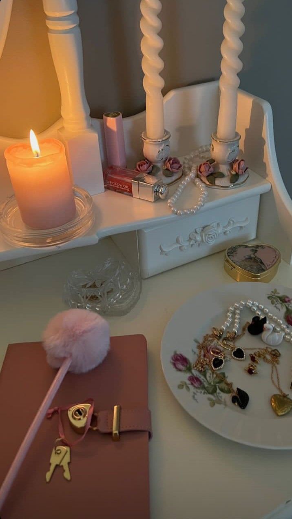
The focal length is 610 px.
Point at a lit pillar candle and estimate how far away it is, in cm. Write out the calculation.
Location: (41, 182)
Endpoints: (30, 130), (53, 227)
Span in the image = sqrt((53 - 30)^2 + (227 - 130)^2) = 100 px
Real span ≈ 10.8 cm
Depth = focal length * real span / span in the image = 610 * 10.8 / 100 = 65.9 cm
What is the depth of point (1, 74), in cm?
73.2
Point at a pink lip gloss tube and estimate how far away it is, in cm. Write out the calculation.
Location: (135, 183)
Endpoints: (103, 175), (168, 193)
Span in the image = sqrt((168 - 103)^2 + (193 - 175)^2) = 67 px
Real span ≈ 8.5 cm
Depth = focal length * real span / span in the image = 610 * 8.5 / 67 = 77.4 cm
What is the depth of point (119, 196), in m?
0.777
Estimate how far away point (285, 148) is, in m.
1.048
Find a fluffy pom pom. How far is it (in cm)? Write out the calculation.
Location: (76, 339)
Endpoints: (43, 342), (109, 337)
Span in the image = sqrt((109 - 43)^2 + (342 - 337)^2) = 66 px
Real span ≈ 7.2 cm
Depth = focal length * real span / span in the image = 610 * 7.2 / 66 = 66.5 cm
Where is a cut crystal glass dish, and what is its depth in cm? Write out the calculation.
Location: (104, 288)
Endpoints: (64, 293), (140, 284)
Span in the image = sqrt((140 - 64)^2 + (293 - 284)^2) = 77 px
Real span ≈ 10.0 cm
Depth = focal length * real span / span in the image = 610 * 10.0 / 77 = 79.2 cm
